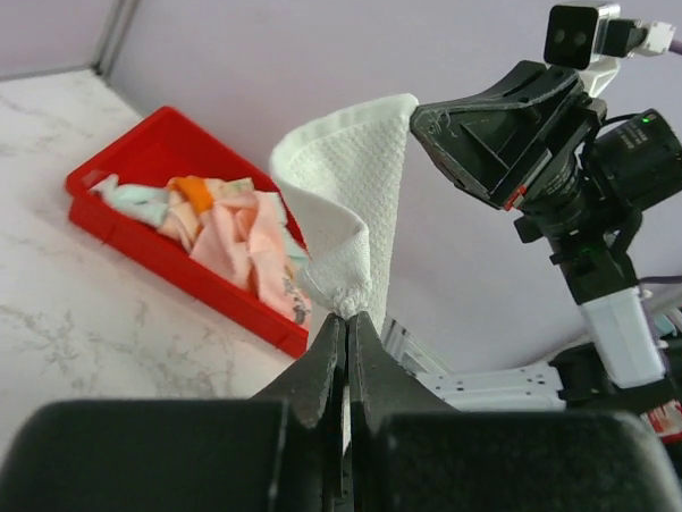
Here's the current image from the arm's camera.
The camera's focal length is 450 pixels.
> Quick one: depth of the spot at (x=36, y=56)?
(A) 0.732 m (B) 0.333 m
A
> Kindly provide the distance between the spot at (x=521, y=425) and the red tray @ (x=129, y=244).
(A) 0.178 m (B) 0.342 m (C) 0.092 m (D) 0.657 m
D
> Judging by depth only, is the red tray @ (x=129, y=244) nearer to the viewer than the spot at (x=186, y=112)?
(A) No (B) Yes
B
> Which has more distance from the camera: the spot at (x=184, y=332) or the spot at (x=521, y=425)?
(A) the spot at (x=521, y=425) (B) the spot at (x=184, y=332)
B
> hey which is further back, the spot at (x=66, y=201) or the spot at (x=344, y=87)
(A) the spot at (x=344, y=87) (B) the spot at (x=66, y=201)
A
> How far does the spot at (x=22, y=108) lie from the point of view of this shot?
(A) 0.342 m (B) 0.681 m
B
